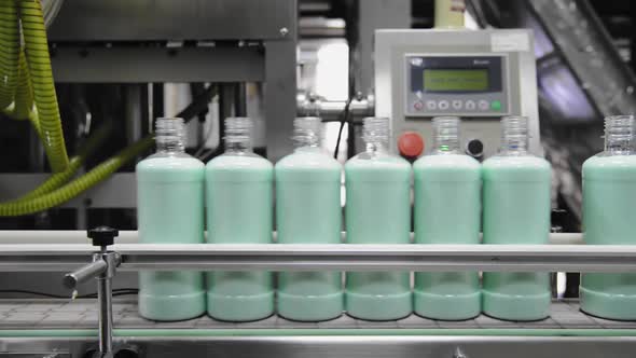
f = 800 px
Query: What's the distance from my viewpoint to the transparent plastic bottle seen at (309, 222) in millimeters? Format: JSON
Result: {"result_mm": 806}
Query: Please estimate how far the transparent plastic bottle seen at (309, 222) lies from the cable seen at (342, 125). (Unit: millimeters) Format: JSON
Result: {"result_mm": 364}
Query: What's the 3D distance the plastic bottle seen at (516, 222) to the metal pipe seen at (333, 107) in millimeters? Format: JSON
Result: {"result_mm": 386}
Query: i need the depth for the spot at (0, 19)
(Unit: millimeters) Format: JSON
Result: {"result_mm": 888}
